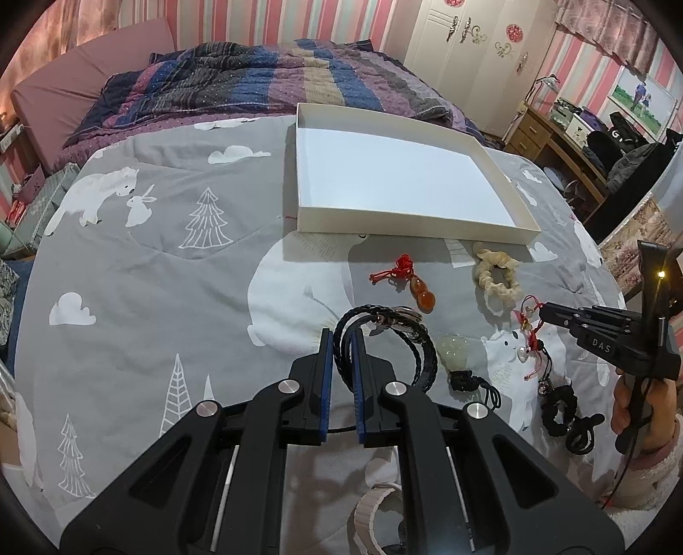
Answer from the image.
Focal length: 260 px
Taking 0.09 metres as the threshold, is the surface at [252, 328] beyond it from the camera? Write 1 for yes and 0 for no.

1

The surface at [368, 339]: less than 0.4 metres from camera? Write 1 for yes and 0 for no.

1

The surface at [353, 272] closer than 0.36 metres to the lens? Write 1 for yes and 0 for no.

1

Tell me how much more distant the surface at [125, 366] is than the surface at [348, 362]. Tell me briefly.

Just about 0.024 metres.

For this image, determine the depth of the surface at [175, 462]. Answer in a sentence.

The depth is 0.042 metres.

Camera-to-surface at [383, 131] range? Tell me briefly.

0.376 metres.

